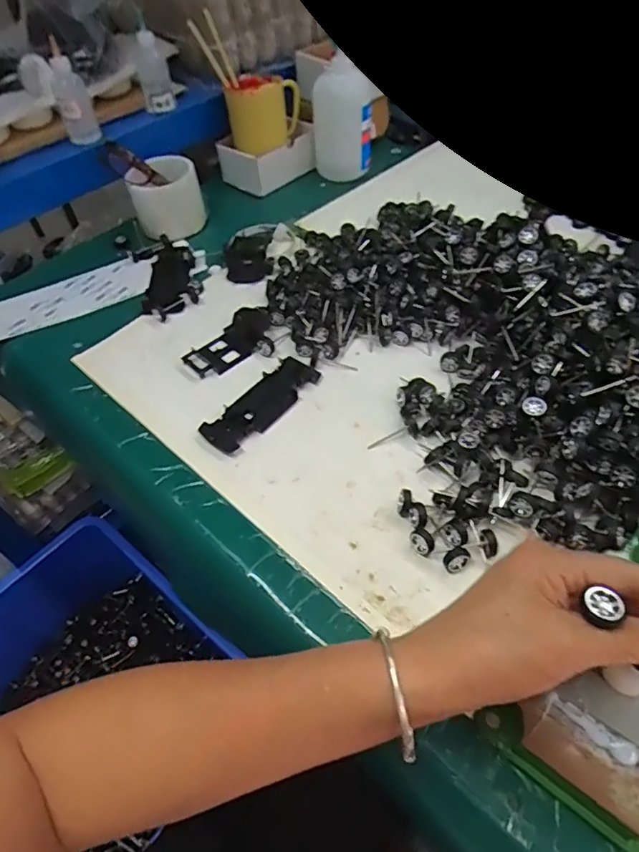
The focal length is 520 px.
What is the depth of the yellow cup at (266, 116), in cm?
74.7
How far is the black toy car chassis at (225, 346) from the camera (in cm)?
54.1
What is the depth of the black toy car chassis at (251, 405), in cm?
49.2
